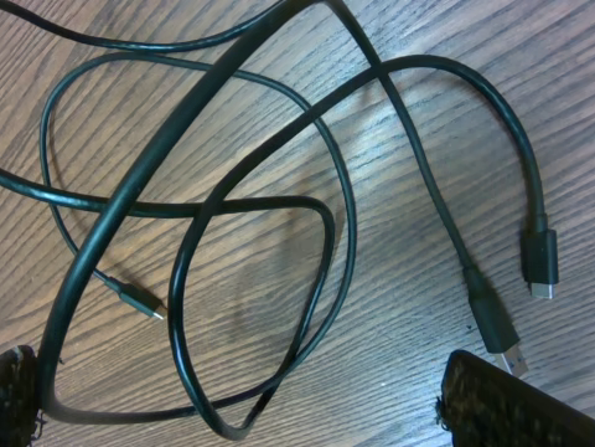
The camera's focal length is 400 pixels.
If a cover slid in from the right edge of the image, would the small plug seen at (133,296) be hidden before or after the black plug seen at (493,322)? after
To put a marker next to the black plug seen at (493,322) on the side farthest from the small plug seen at (133,296), should it go on the right or left of the black plug seen at (493,322) in the photo? right
